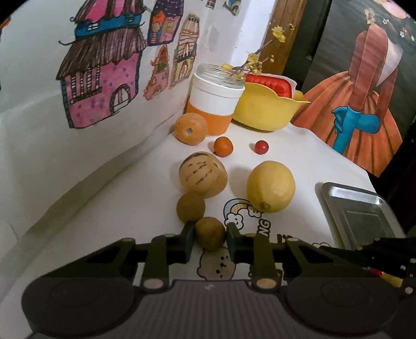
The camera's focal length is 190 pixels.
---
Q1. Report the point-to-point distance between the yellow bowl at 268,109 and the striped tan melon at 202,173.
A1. roughly 22.7 centimeters

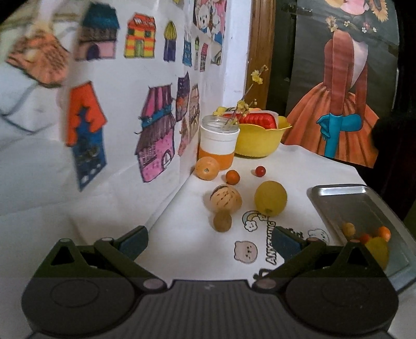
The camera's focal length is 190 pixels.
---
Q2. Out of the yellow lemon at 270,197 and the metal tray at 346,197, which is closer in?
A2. the yellow lemon

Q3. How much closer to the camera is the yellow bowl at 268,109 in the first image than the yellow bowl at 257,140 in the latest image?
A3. 11.3 centimeters

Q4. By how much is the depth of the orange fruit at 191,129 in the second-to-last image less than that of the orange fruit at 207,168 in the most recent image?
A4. 11.1 centimeters

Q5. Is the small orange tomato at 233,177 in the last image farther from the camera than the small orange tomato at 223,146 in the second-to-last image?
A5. yes

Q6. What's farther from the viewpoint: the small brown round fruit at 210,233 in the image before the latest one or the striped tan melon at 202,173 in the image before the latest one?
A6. the striped tan melon

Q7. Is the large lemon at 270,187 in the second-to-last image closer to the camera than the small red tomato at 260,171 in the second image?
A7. yes

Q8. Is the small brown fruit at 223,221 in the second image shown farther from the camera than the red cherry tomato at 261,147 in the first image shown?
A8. no

